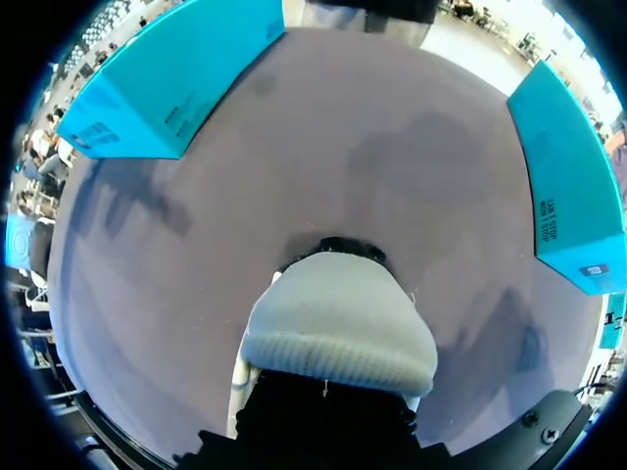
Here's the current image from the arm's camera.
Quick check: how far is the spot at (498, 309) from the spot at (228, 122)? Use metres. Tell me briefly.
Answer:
Best guess: 0.328 m.
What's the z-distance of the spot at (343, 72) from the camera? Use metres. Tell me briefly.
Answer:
About 0.185 m.
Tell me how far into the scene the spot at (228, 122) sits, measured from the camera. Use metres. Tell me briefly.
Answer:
Looks like 0.170 m.
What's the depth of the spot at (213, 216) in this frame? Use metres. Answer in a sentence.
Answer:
The camera is 0.152 m from the spot at (213, 216).
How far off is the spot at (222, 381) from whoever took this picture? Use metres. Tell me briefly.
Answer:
Roughly 0.128 m.
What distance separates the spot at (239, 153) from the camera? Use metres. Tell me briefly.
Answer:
Depth: 0.163 m.
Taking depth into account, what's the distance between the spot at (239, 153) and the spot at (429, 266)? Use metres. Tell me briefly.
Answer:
Roughly 0.188 m in a straight line.
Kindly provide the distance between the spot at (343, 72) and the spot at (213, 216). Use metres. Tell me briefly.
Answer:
Straight line: 0.216 m.
